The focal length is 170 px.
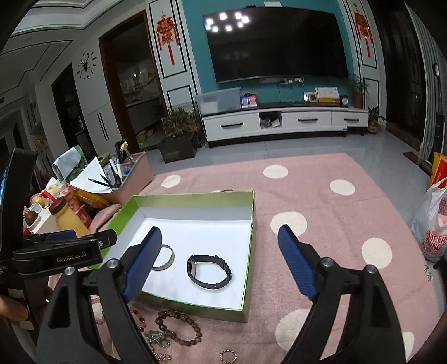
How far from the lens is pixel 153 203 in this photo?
35.9 cm

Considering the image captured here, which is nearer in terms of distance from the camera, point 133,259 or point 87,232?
point 133,259

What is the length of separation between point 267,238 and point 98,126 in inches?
121.33

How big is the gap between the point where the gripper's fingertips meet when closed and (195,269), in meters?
0.165

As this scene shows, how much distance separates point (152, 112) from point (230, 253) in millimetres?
3835

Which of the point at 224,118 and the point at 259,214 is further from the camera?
the point at 224,118

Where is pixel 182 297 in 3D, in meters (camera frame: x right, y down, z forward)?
(-0.060, 0.177, 0.217)

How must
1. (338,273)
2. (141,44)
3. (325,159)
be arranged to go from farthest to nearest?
(141,44)
(325,159)
(338,273)

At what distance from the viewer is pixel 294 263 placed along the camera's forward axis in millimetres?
87

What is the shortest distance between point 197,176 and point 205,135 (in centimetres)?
146.8

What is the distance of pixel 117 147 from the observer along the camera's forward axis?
49.6 cm

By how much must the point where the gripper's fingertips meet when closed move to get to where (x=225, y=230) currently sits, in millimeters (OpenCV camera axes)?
(8, 58, 197)

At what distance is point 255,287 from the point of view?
0.716 feet

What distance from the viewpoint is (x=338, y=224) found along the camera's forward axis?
27.1cm

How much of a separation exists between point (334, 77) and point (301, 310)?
2302mm

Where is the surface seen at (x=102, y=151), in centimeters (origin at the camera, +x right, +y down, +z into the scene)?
(-211.6, -54.6, 251.3)

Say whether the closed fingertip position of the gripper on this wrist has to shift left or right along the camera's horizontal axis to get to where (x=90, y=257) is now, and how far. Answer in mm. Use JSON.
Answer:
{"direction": "left", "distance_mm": 116}

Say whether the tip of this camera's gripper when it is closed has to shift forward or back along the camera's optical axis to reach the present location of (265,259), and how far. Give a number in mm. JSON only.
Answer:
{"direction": "forward", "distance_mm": 127}

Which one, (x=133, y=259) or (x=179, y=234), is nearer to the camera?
(x=133, y=259)

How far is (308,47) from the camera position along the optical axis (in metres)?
1.337

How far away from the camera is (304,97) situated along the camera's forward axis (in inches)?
67.11

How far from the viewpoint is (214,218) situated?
349 millimetres

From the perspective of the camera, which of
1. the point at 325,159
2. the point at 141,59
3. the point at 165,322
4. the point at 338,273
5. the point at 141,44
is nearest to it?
the point at 338,273

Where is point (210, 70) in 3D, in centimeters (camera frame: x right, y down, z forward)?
(-12.2, -131.0, 172.1)

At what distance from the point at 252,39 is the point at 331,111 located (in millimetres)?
1189

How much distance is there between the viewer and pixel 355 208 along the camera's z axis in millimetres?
286

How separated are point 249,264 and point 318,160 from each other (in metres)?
0.430
